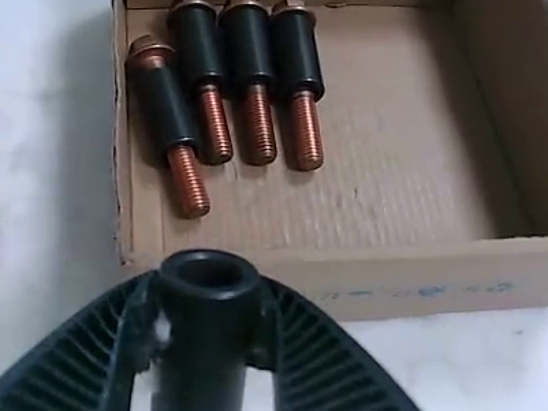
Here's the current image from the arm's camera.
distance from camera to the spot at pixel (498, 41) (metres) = 0.25
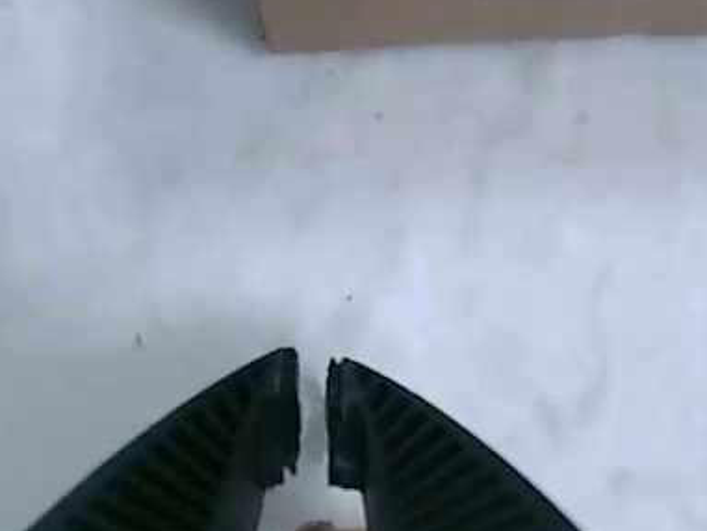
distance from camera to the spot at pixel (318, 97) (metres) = 0.17
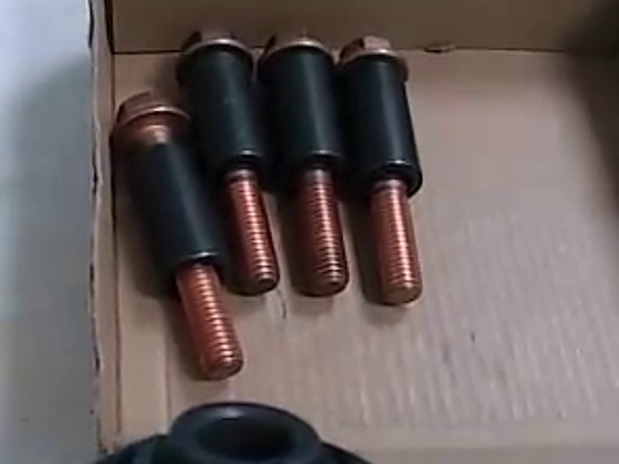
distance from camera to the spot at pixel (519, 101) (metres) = 0.27
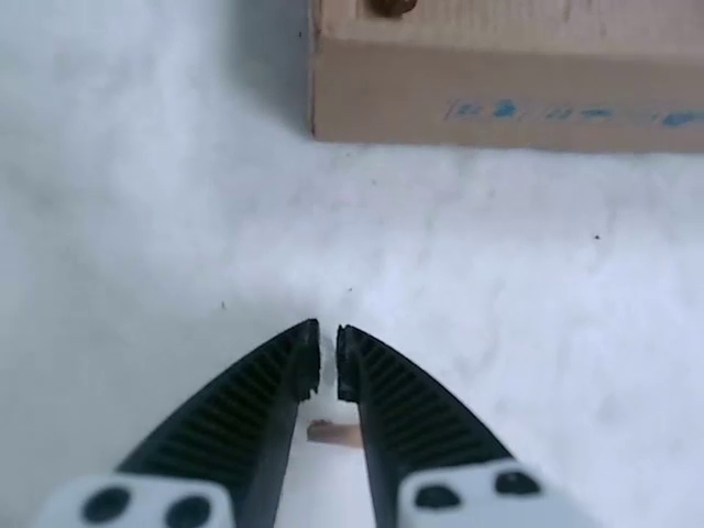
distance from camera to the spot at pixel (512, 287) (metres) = 0.16
